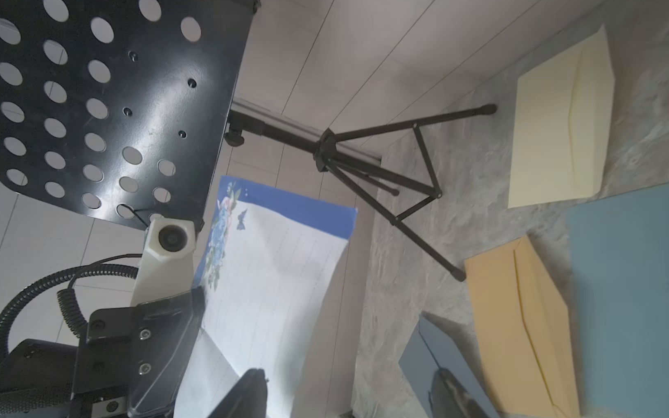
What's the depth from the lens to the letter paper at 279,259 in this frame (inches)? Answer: About 4.9 in
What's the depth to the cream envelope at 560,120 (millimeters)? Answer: About 395 mm
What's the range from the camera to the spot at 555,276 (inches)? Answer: About 13.9 in
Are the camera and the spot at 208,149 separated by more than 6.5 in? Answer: Yes
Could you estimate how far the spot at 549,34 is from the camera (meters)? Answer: About 0.438 m
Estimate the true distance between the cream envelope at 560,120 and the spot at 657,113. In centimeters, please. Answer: About 10.1 cm
